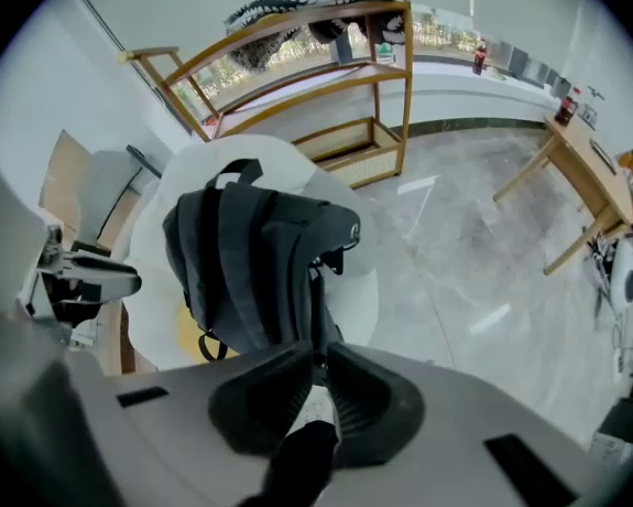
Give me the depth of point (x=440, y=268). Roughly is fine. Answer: ~530 mm
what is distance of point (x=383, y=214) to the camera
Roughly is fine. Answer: ~668 mm
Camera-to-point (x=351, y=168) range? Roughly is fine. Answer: ~625 mm
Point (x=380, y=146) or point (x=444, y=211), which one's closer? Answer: point (x=444, y=211)
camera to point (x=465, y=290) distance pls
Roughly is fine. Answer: ~476 mm
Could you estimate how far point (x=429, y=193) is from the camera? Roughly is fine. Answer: ~645 mm
